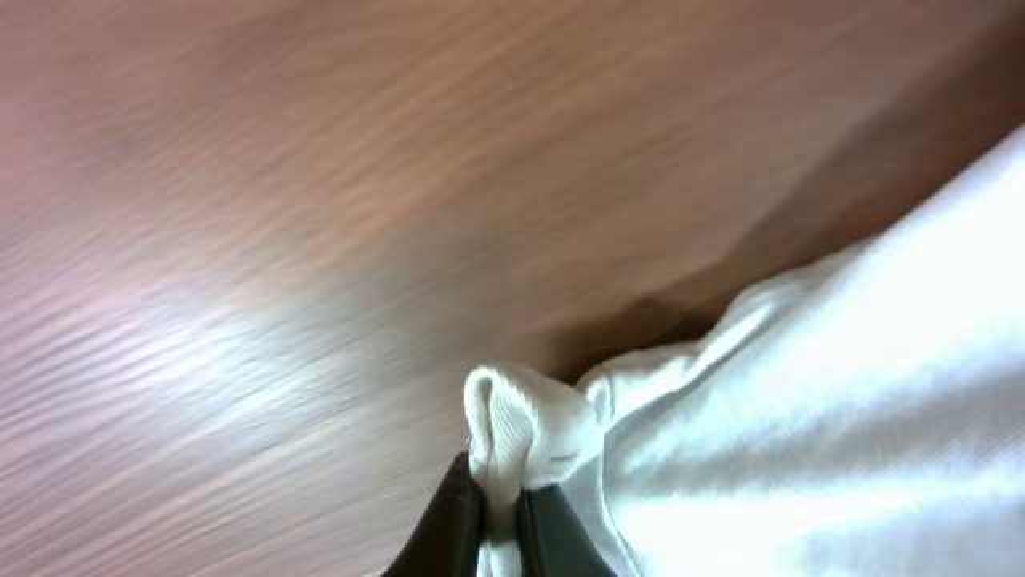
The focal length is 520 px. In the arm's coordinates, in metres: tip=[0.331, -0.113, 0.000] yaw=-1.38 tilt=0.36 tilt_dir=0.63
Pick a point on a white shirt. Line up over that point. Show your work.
White shirt: pixel (833, 385)
Spot straight below the gripper: (515, 453)
Error right in the picture: about 0.059 m
Error up in the picture: about 0.016 m
Picture right, in the arm's axes = (cos(yaw), sin(yaw)) = (cos(-1.38), sin(-1.38)) = (0.190, -0.982)
Picture up, in the arm's axes = (-sin(yaw), cos(yaw)) = (0.982, 0.190)
Move = error right * picture right + error up * picture up = 0.059 * (0.190, -0.982) + 0.016 * (0.982, 0.190) = (0.027, -0.055) m
Target = tip + move = (0.331, -0.113) + (0.027, -0.055) = (0.358, -0.168) m
Distance to move = sqrt(0.027^2 + (-0.055)^2) = 0.061 m
Lined up to begin with (within 0.02 m)? 0.061 >= 0.02, so no
